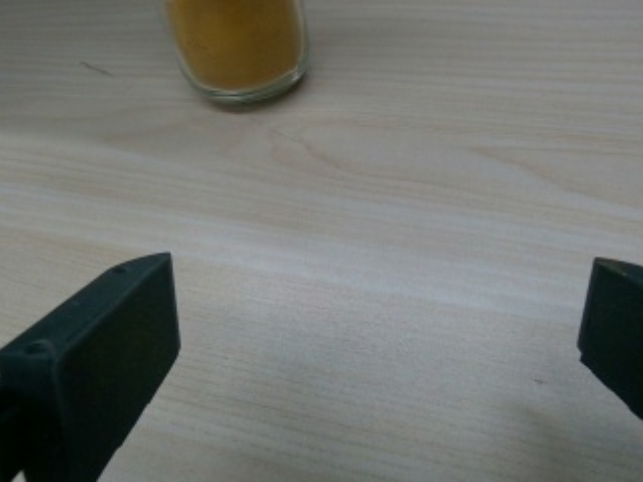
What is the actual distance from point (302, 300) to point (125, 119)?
0.496 ft

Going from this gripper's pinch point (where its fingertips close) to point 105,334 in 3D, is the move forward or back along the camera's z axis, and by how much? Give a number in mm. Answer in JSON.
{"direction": "back", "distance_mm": 45}

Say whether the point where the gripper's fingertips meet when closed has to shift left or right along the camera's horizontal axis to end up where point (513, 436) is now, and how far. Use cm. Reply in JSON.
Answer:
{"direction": "right", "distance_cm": 4.3}

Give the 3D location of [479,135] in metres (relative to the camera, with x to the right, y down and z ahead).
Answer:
(0.073, -0.049, 0.200)

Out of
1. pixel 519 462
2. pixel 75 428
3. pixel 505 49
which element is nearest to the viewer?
pixel 75 428

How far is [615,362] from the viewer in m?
0.081

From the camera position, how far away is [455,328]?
0.146 m

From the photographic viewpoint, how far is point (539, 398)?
0.424ft

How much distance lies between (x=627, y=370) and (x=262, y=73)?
0.188 m

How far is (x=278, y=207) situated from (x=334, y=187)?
2.6 cm

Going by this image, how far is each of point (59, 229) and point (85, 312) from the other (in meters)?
0.150

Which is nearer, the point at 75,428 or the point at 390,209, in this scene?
the point at 75,428

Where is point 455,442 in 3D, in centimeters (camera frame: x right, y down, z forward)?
(3.9, 5.9, 12.5)

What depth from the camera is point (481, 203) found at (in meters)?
0.177

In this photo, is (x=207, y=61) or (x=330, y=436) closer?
(x=330, y=436)

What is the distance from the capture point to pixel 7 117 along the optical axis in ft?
0.820

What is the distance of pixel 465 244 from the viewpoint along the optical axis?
0.166 metres

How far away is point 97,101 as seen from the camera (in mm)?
250

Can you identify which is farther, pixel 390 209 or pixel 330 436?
pixel 390 209

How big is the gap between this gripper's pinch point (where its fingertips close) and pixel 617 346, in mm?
55

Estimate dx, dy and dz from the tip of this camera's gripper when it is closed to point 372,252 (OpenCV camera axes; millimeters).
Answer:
(7, -2, 57)

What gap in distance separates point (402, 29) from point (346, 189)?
13.4cm

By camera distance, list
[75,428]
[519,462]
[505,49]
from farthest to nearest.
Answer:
[505,49] → [519,462] → [75,428]

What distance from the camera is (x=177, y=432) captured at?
0.137 metres

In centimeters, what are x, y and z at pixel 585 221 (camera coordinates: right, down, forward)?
(10.3, -0.7, 16.5)

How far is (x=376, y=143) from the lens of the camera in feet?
0.672

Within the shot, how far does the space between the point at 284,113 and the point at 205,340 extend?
0.125 metres
